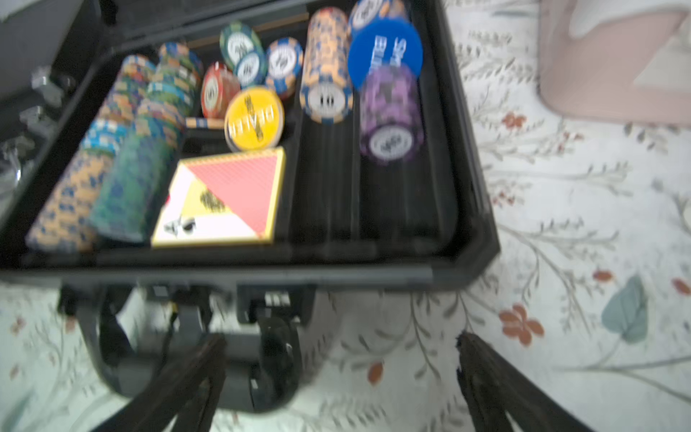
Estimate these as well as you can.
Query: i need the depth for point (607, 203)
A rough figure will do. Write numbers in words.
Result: fourteen centimetres
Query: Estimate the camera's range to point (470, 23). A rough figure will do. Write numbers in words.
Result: twenty-two centimetres
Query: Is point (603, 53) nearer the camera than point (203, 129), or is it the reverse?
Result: point (603, 53)
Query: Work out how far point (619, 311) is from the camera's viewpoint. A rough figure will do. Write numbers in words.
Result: twelve centimetres
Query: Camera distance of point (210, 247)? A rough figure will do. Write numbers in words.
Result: fifteen centimetres
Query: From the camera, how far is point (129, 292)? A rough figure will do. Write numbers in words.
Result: fifteen centimetres
